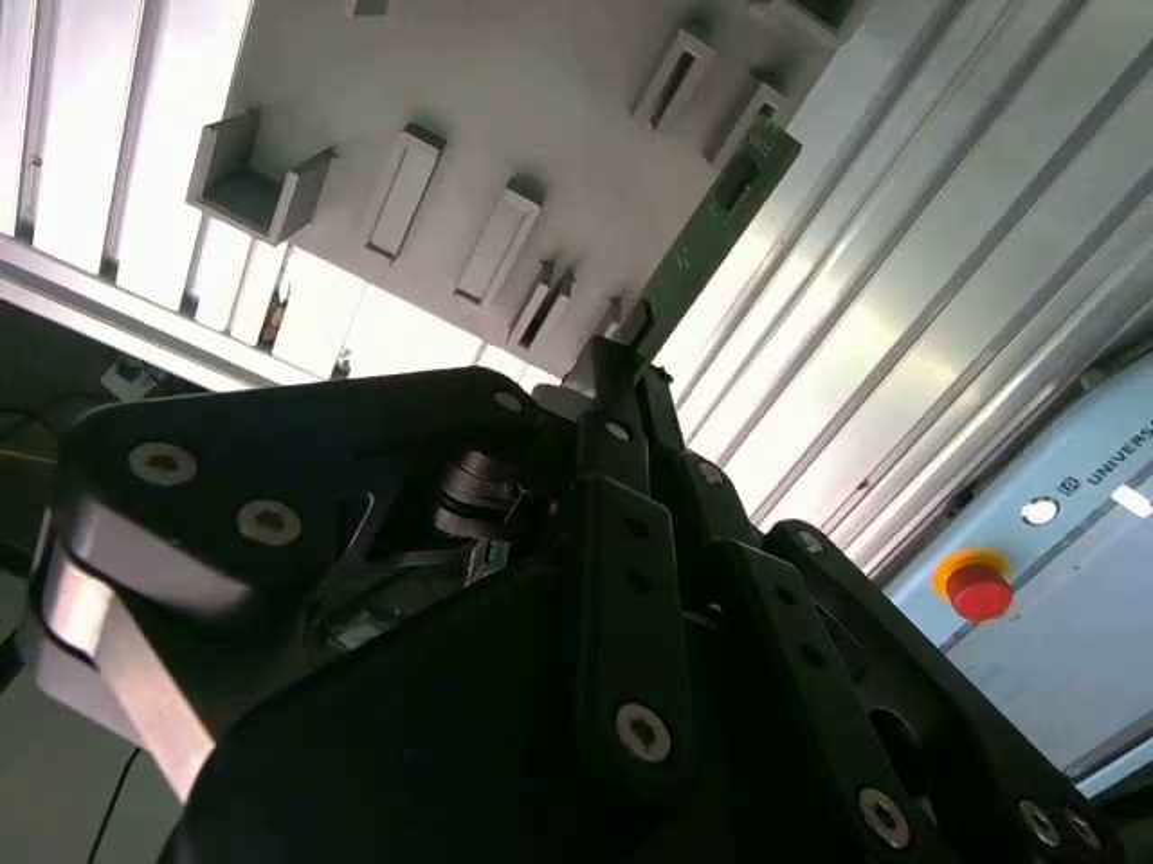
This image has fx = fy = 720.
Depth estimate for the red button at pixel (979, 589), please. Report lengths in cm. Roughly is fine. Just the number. 35
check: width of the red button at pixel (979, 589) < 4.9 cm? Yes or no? yes
